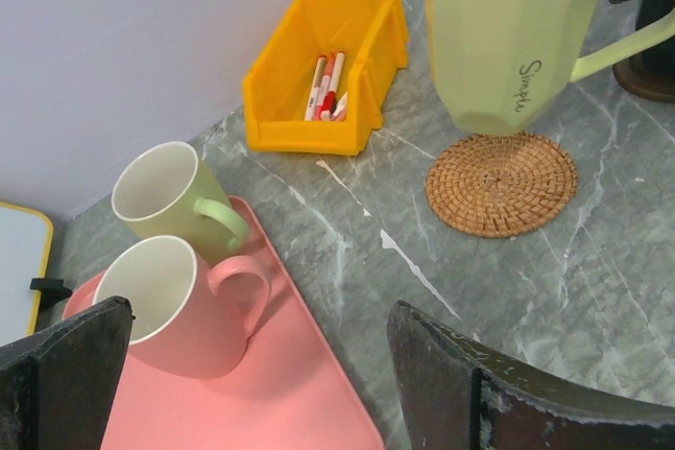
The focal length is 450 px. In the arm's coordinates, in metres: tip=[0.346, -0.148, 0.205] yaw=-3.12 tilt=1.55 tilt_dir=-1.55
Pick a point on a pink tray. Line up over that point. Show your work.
Pink tray: at (262, 435)
Spot straight below the gripper: (374, 446)
Gap right in the picture ≈ -0.079 m
Gap up in the picture ≈ 0.016 m
Picture right, in the arm's axes = (cos(yaw), sin(yaw)) = (cos(-3.12), sin(-3.12)) = (-1.000, -0.022)
Picture up, in the arm's axes = (-sin(yaw), cos(yaw)) = (0.022, -1.000)
Move = gap right × picture right + gap up × picture up = -0.079 × (-1.000, -0.022) + 0.016 × (0.022, -1.000) = (0.079, -0.014) m
Target = tip + move = (0.346, -0.148) + (0.079, -0.014) = (0.425, -0.162) m
Distance to move = √(0.079² + (-0.014)²) = 0.080 m
Lined up before moving (within 0.02 m)? 0.080 ≥ 0.02, so no
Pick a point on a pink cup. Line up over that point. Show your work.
Pink cup: at (192, 331)
Spot straight below the gripper: (374, 446)
Gap right in the picture ≈ -0.093 m
Gap up in the picture ≈ 0.060 m
Picture right, in the arm's axes = (cos(yaw), sin(yaw)) = (cos(-3.12), sin(-3.12)) = (-1.000, -0.022)
Picture up, in the arm's axes = (-sin(yaw), cos(yaw)) = (0.022, -1.000)
Move = gap right × picture right + gap up × picture up = -0.093 × (-1.000, -0.022) + 0.060 × (0.022, -1.000) = (0.094, -0.058) m
Target = tip + move = (0.346, -0.148) + (0.094, -0.058) = (0.440, -0.206) m
Distance to move = √(0.094² + (-0.058)²) = 0.110 m
Lined up before moving (within 0.02 m)? 0.110 ≥ 0.02, so no
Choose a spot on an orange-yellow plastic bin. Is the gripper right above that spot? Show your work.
Orange-yellow plastic bin: at (342, 20)
Spot straight below the gripper: (374, 446)
Gap right in the picture ≈ 0.034 m (measured in the arm's xy plane; from this camera angle, the point appears left of the landing spot)
Gap up in the picture ≈ 0.417 m
Picture right, in the arm's axes = (cos(yaw), sin(yaw)) = (cos(-3.12), sin(-3.12)) = (-1.000, -0.022)
Picture up, in the arm's axes = (-sin(yaw), cos(yaw)) = (0.022, -1.000)
Move = gap right × picture right + gap up × picture up = 0.034 × (-1.000, -0.022) + 0.417 × (0.022, -1.000) = (-0.025, -0.418) m
Target = tip + move = (0.346, -0.148) + (-0.025, -0.418) = (0.321, -0.566) m
Distance to move = √((-0.025)² + (-0.418)²) = 0.419 m
Lined up (within 0.02 m)? 0.419 ≥ 0.02, so no
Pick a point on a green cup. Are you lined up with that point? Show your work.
Green cup: at (154, 192)
Spot straight below the gripper: (374, 446)
Gap right in the picture ≈ -0.149 m
Gap up in the picture ≈ 0.204 m
Picture right, in the arm's axes = (cos(yaw), sin(yaw)) = (cos(-3.12), sin(-3.12)) = (-1.000, -0.022)
Picture up, in the arm's axes = (-sin(yaw), cos(yaw)) = (0.022, -1.000)
Move = gap right × picture right + gap up × picture up = -0.149 × (-1.000, -0.022) + 0.204 × (0.022, -1.000) = (0.153, -0.201) m
Target = tip + move = (0.346, -0.148) + (0.153, -0.201) = (0.499, -0.349) m
Distance to move = √(0.153² + (-0.201)²) = 0.253 m
Lined up (within 0.02 m)? 0.253 ≥ 0.02, so no
